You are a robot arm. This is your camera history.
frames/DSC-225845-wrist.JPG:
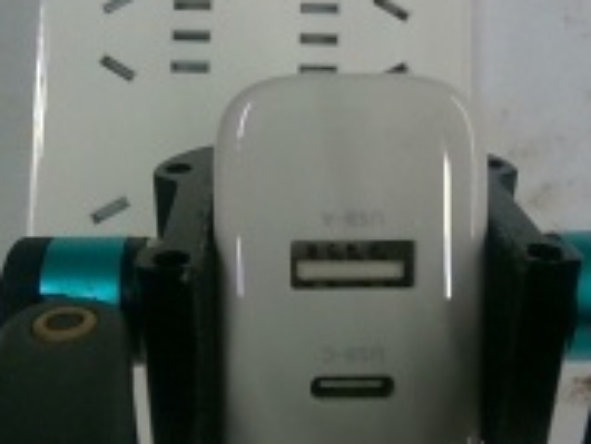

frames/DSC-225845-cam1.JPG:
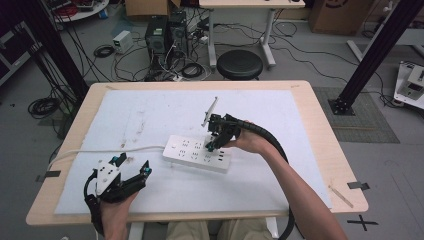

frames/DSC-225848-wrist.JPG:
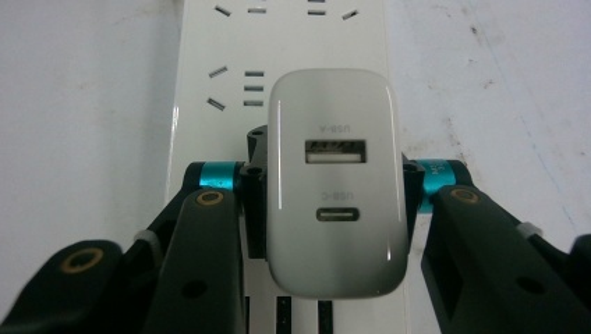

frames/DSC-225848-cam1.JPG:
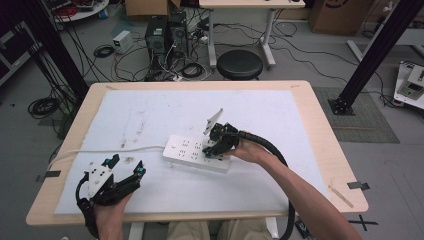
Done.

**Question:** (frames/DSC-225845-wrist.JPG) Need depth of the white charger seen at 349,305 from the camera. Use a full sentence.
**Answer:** Relative to the camera, the white charger seen at 349,305 sits at a depth of 9.2 cm.

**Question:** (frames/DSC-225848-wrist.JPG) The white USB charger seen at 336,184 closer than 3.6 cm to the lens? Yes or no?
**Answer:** No

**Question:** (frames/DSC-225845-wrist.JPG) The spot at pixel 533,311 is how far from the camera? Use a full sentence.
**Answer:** The spot at pixel 533,311 has a depth from the camera of 8.5 cm.

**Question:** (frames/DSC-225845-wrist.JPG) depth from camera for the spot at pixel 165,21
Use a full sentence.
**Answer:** The distance between the lens and the spot at pixel 165,21 is 14.5 cm.

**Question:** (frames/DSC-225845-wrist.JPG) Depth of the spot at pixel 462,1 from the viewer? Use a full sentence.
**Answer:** From where the picture was taken, the spot at pixel 462,1 is about 14.7 cm away.

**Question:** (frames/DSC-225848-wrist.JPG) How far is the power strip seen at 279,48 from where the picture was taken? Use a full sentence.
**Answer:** The scene depth at the power strip seen at 279,48 is 12.4 cm.

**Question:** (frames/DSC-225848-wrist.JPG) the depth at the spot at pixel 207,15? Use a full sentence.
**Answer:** The estimated depth of the spot at pixel 207,15 from the camera is 12.5 cm.

